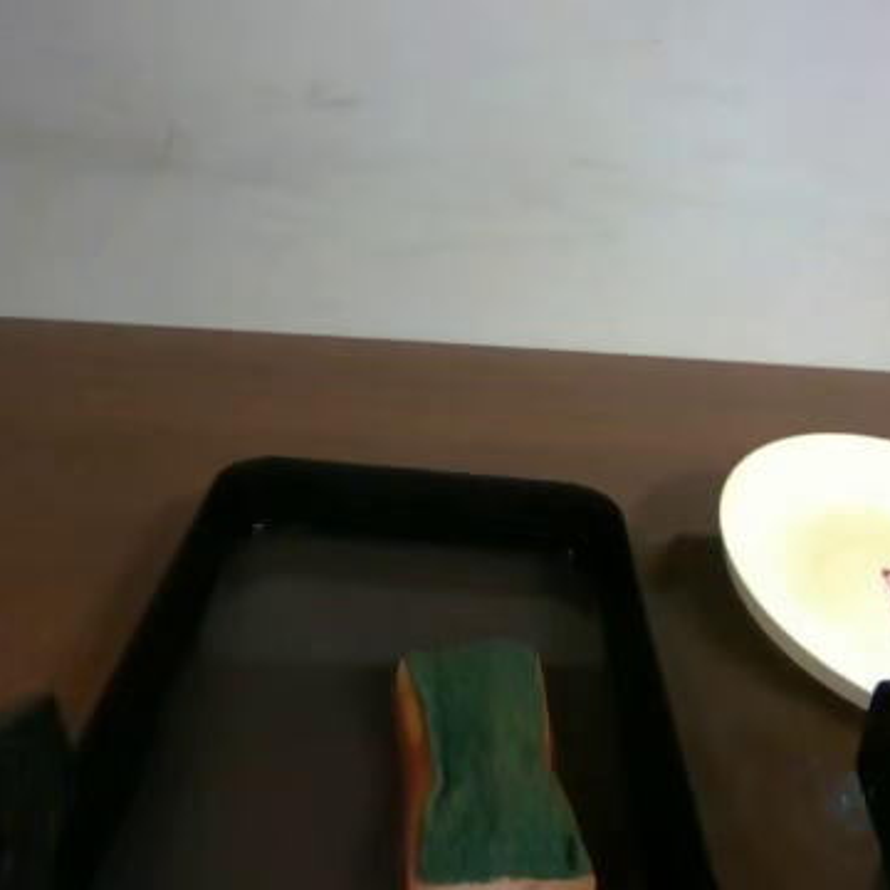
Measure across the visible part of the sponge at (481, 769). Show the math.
Physical size ≈ 4.8 cm
Edge pixels: (403, 774), (551, 765)
Size in pixels = √((551 − 403)² + (774 − 765)²) = 148 px
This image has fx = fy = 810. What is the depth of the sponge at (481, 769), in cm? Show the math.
Depth = focal length × physical size / size in pixels = 810 × 4.8 / 148 = 26.3 cm
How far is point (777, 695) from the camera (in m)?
0.336
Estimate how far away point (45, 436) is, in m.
0.458
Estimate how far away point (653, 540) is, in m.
0.428
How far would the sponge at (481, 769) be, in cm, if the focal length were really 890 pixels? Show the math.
Depth = focal length × physical size / size in pixels = 890 × 4.8 / 148 = 28.9 cm
